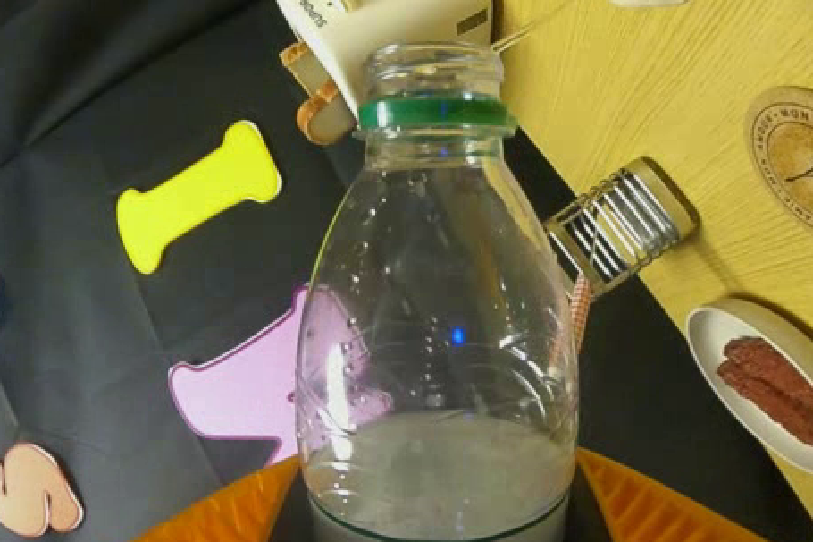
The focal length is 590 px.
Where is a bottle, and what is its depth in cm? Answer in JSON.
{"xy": [438, 351], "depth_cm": 10.0}
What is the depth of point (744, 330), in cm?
43.5
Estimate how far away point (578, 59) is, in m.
0.438
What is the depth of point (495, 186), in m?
0.111
